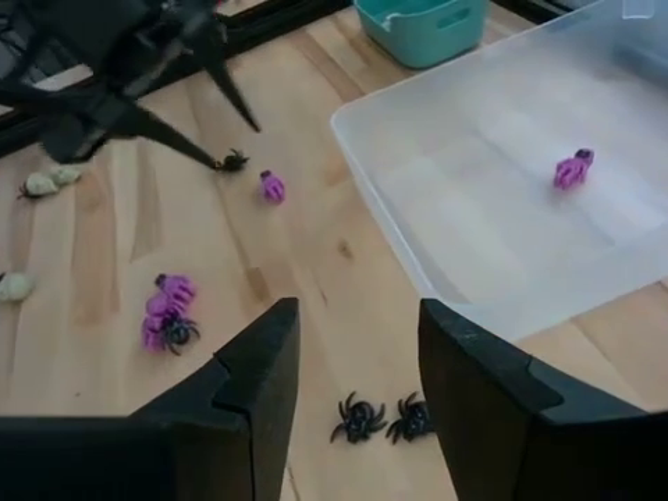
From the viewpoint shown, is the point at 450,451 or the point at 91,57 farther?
the point at 91,57

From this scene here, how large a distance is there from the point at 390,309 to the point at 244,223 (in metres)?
0.147

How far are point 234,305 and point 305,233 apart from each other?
2.97 inches

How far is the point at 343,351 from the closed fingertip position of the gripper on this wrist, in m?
0.169

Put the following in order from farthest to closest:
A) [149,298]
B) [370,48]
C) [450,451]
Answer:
[370,48], [149,298], [450,451]

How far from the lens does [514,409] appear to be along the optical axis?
6.5 centimetres

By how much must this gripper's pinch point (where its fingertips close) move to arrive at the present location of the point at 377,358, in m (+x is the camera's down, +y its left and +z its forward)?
(0.044, -0.018, 0.155)

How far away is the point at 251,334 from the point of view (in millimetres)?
83

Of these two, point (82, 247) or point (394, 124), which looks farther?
point (82, 247)

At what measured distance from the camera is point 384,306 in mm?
286

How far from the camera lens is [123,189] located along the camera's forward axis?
434mm

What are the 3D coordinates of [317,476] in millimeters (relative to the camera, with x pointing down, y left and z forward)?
(116, 8, 231)

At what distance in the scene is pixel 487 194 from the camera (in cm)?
32.3

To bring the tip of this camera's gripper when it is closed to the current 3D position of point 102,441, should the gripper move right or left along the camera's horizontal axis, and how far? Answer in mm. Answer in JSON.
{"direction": "left", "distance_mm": 25}

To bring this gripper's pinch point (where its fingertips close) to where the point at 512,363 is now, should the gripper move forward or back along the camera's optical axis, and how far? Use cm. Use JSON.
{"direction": "back", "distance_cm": 3.5}

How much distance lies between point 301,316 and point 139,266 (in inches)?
6.05

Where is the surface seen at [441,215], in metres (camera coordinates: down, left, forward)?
(-0.025, -0.075, 0.321)

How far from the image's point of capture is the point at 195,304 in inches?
12.71

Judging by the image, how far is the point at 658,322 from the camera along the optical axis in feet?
0.791

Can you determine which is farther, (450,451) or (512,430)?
(450,451)

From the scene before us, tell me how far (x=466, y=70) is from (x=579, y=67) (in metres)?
0.105

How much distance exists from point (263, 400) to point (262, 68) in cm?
52.2

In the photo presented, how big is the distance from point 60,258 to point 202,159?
175mm

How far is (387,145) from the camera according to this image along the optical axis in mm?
365

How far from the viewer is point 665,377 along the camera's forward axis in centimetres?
22.4

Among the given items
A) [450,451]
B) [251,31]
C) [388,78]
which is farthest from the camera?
[251,31]

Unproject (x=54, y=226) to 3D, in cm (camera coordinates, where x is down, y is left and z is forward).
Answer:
(-2.3, 26.7, 42.4)
